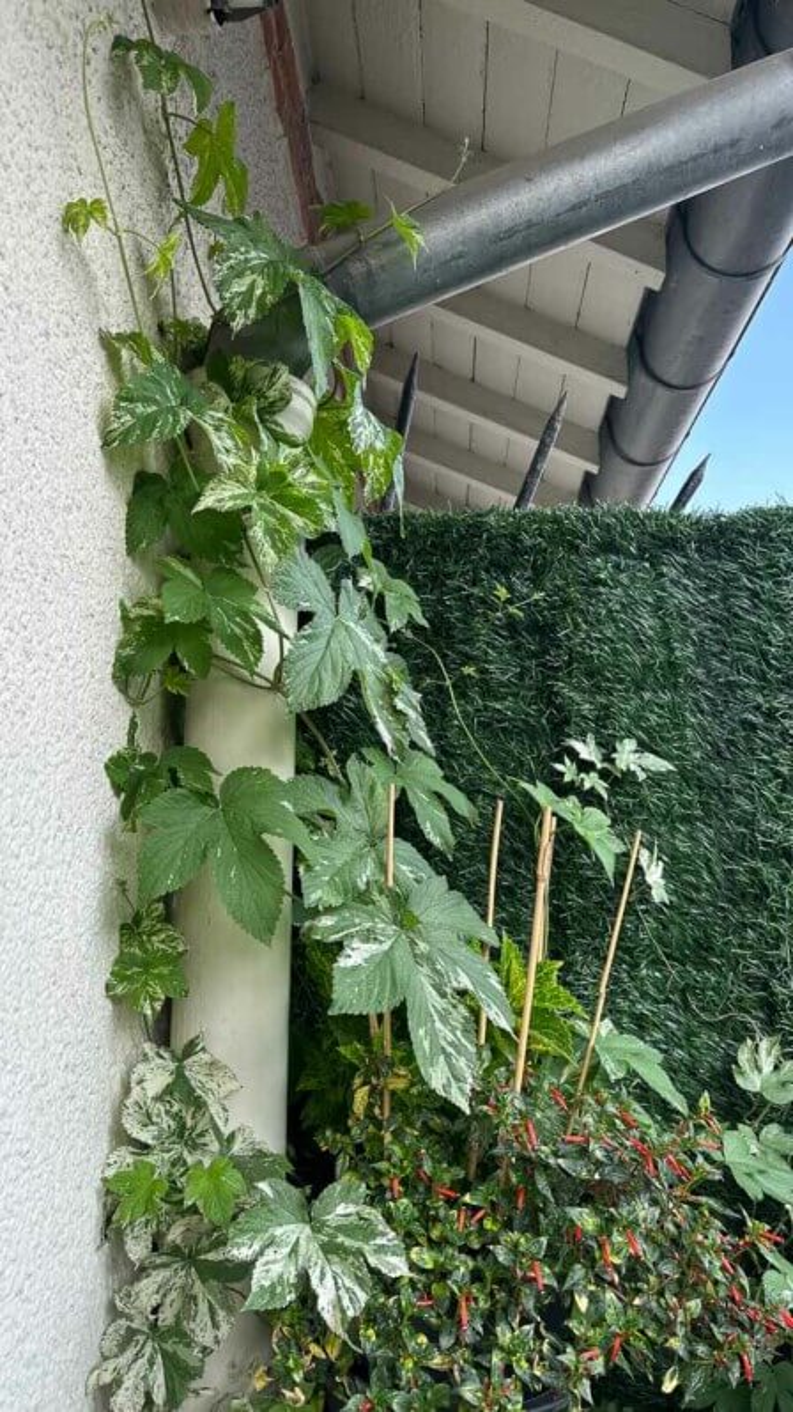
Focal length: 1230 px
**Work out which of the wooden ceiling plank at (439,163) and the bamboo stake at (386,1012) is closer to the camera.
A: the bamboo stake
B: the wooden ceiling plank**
A

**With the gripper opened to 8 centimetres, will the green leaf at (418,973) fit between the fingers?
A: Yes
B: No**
B

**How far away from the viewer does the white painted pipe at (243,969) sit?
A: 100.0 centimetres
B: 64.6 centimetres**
A

